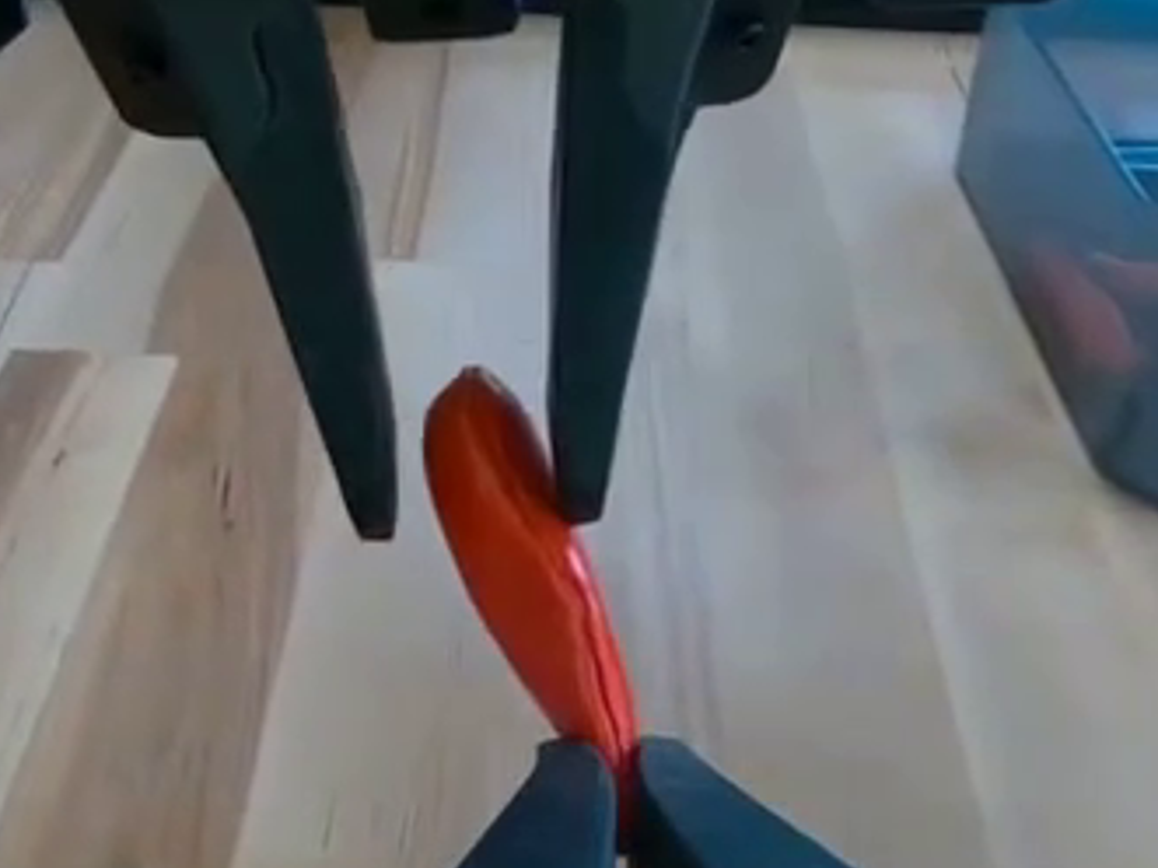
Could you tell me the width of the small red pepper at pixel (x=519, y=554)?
Close to 1.2 cm.
